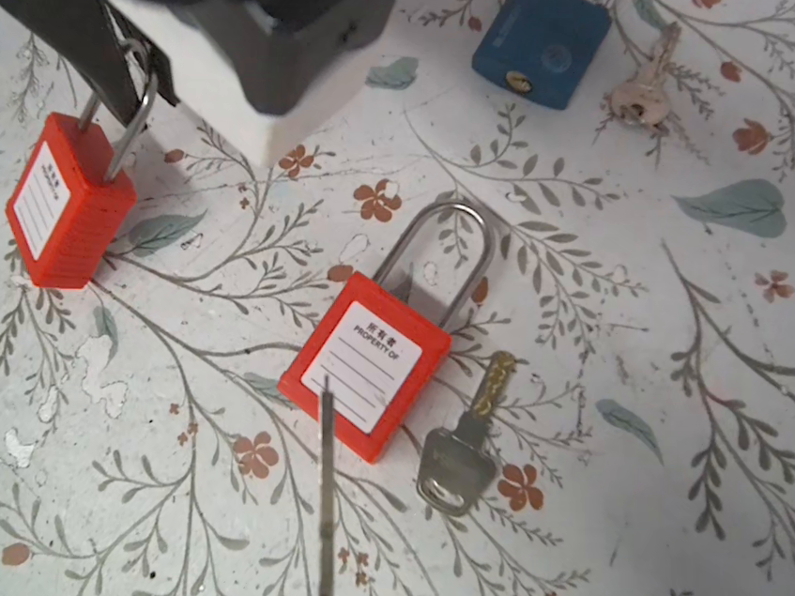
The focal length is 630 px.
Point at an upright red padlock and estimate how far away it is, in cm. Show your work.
Pixel: (68, 214)
Edges: (37, 143), (135, 189)
Span in pixels = sqrt((135 - 37)^2 + (189 - 143)^2) = 108 px
Physical span ≈ 3.7 cm
Depth = focal length * physical span / span in pixels = 630 * 3.7 / 108 = 21.6 cm
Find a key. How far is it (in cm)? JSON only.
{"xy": [457, 463], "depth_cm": 20.5}
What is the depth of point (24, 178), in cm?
23.0
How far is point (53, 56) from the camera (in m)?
0.276
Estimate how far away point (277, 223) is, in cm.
23.9
